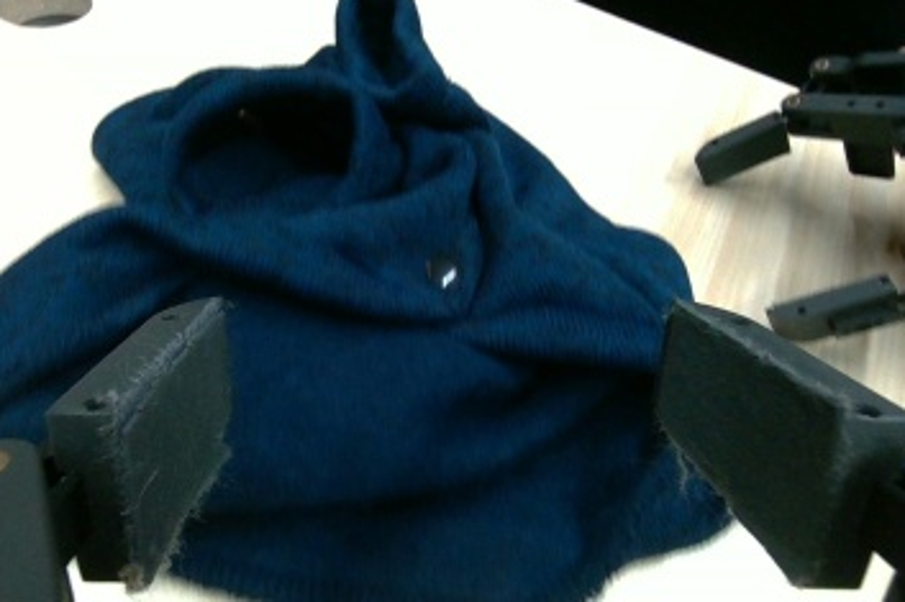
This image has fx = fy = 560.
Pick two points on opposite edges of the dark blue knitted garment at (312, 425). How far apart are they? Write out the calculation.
True size ~ 18.8 cm
Endpoints: (172, 569), (560, 174)
Size in pixels = sqrt((560 - 172)**2 + (569 - 174)**2) = 554 px
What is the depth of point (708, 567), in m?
0.17
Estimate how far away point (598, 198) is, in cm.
27.5
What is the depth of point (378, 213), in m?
0.16
